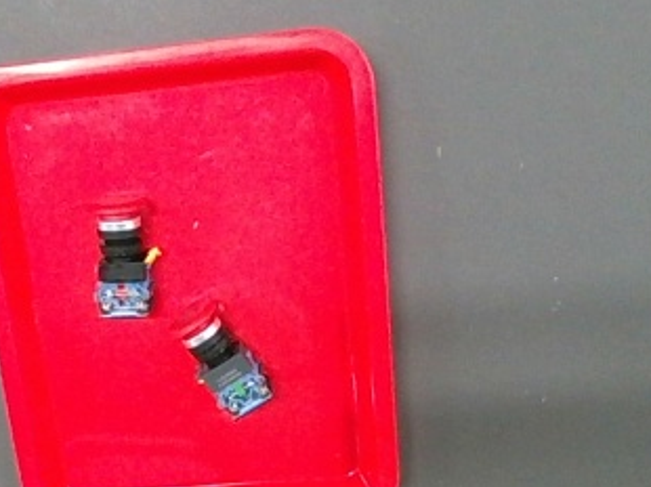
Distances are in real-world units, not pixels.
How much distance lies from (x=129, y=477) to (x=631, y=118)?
420mm

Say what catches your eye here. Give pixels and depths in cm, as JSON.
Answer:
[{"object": "button-filled red tray", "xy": [103, 404], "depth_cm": 56.5}]

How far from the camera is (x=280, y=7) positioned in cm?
52.9

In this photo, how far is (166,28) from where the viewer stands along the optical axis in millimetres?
526

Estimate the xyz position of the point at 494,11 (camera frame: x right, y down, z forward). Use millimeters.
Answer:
(103, -144, 539)

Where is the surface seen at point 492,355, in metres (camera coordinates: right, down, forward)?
(0.114, 0.079, 0.578)

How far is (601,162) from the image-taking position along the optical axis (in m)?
0.560

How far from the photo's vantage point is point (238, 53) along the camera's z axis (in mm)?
514

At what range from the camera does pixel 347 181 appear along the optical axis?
54.4cm

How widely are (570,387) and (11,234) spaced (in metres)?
0.398

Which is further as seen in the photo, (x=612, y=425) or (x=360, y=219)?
(x=612, y=425)

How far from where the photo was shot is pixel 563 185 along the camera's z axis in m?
0.561

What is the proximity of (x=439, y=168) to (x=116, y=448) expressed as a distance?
30.0cm

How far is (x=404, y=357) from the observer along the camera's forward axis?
57.4 cm

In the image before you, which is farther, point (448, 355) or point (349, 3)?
point (448, 355)

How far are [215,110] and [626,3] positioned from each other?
26.4cm

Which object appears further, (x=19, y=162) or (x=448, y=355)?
(x=448, y=355)

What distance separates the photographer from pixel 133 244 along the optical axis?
1.712ft
